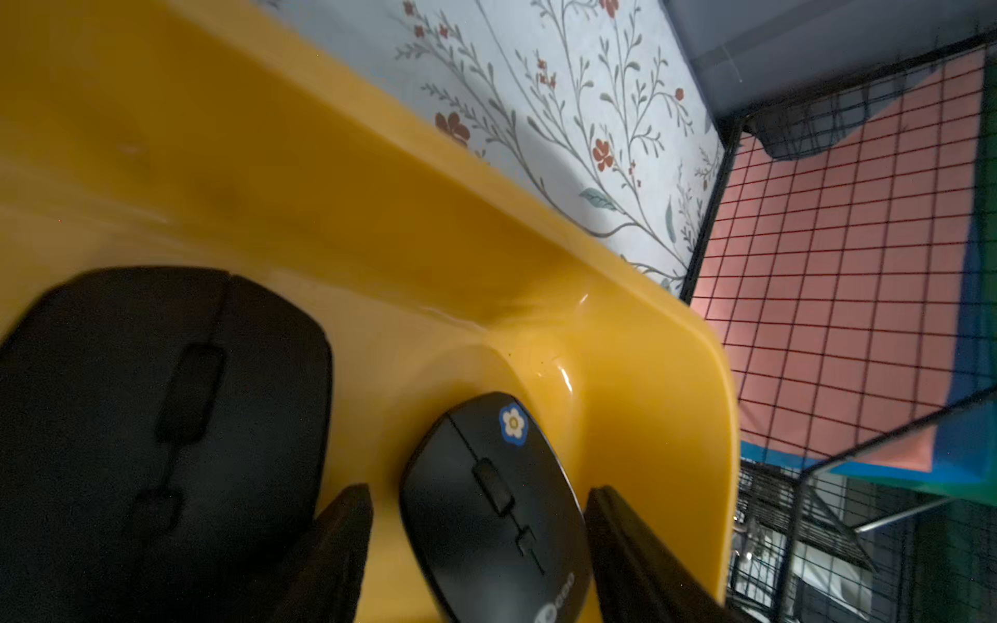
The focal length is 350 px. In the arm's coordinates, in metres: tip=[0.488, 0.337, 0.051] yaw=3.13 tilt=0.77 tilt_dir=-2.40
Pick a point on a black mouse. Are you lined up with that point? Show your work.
Black mouse: at (493, 522)
Where the gripper would land if it went straight down: (469, 491)
Offset right in the picture ≈ 0.007 m
Offset up in the picture ≈ -0.010 m
Picture right, in the arm's axes = (cos(yaw), sin(yaw)) = (cos(3.13), sin(3.13)) = (-1.000, 0.012)
Picture up, in the arm's axes = (-sin(yaw), cos(yaw)) = (-0.012, -1.000)
Move = offset right × picture right + offset up × picture up = 0.007 × (-1.000, 0.012) + (-0.010) × (-0.012, -1.000) = (-0.007, 0.010) m
Target = tip + move = (0.488, 0.337) + (-0.007, 0.010) = (0.481, 0.347) m
Length of the move = √((-0.007)² + 0.010²) = 0.012 m
Lined up (within 0.02 m)? 0.012 < 0.02, so yes
